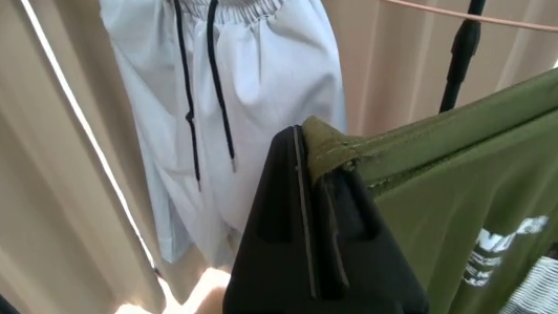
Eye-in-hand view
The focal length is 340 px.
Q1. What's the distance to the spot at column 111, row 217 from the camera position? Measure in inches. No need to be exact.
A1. 28 in

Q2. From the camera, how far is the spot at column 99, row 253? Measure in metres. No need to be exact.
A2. 0.77 m

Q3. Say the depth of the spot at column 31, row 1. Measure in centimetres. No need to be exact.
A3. 44 cm

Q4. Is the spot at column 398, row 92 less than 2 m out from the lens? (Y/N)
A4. Y

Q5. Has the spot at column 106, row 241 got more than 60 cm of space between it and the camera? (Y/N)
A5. Y

